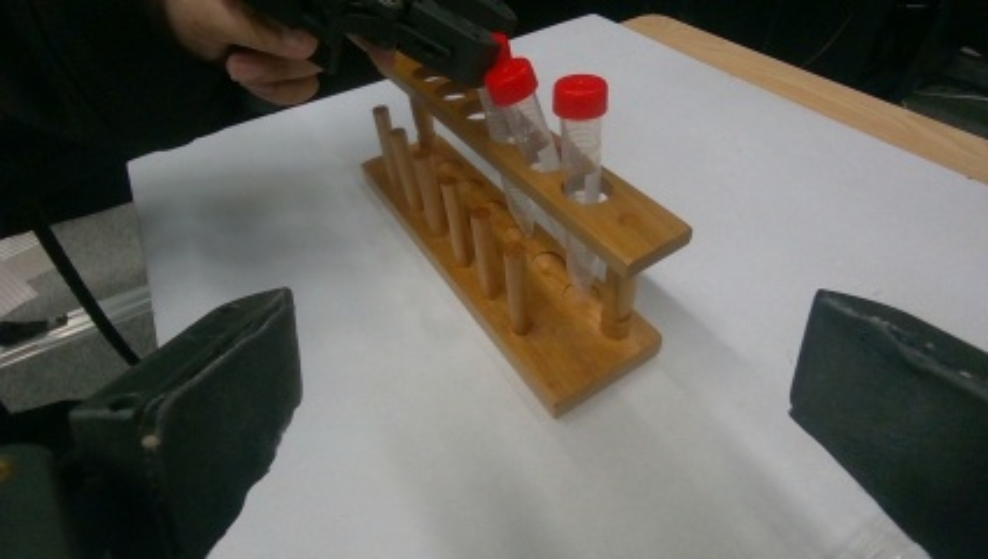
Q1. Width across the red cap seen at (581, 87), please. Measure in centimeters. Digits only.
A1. 2.0

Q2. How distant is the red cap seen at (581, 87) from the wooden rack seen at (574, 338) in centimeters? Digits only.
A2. 12.1

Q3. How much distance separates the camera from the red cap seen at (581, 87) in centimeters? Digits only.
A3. 19.2

